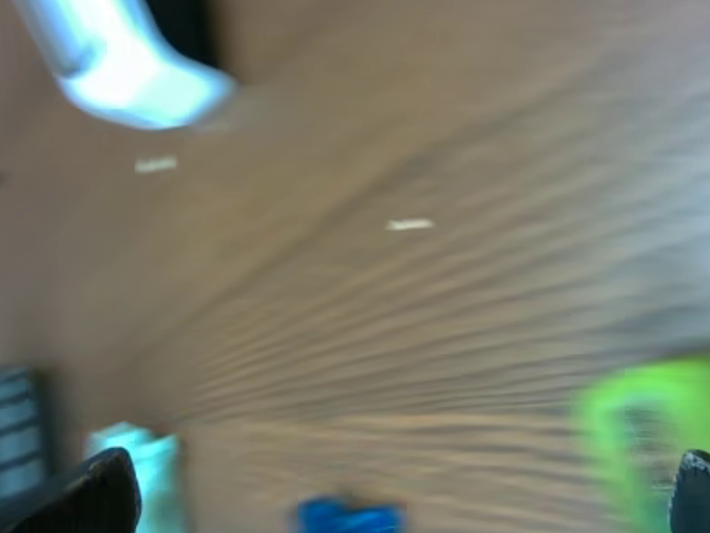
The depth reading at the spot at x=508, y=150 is 0.216 m.
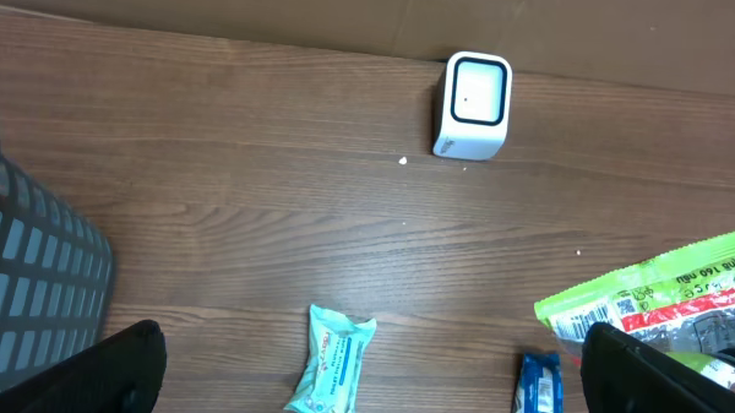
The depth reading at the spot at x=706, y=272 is 0.235 m.
